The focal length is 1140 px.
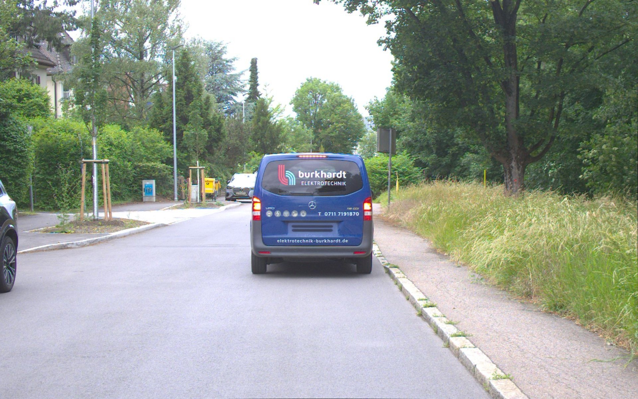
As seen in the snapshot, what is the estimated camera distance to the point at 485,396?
7.91 m

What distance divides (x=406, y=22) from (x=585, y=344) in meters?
29.5

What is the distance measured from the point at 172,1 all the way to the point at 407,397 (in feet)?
209

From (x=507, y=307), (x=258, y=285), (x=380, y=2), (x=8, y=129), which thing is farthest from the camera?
(x=380, y=2)

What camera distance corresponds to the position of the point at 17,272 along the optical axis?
14997 millimetres

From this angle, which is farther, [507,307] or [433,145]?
[433,145]

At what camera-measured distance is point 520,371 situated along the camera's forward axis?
8.32m

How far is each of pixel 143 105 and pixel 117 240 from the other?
4615 cm

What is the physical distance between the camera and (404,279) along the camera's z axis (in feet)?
52.7

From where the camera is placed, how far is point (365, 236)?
16.3m

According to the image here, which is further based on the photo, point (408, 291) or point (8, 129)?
point (8, 129)

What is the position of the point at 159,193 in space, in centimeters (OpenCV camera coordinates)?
(-817, -12, 5906)

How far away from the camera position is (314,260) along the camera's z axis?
16.4 meters

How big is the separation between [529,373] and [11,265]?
27.7 feet

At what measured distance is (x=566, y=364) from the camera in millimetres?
8653

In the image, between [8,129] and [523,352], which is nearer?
[523,352]

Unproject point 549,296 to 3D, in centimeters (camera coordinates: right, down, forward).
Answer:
(248, 107, 1214)

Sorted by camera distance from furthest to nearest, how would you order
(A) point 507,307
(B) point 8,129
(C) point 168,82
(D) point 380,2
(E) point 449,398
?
(C) point 168,82
(D) point 380,2
(B) point 8,129
(A) point 507,307
(E) point 449,398

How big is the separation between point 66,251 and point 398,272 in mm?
8226

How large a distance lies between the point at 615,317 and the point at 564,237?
7.71ft

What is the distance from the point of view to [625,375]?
8.33 metres

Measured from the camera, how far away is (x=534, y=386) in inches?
304

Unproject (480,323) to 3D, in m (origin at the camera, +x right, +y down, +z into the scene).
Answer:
(1.59, 1.24, 11.08)
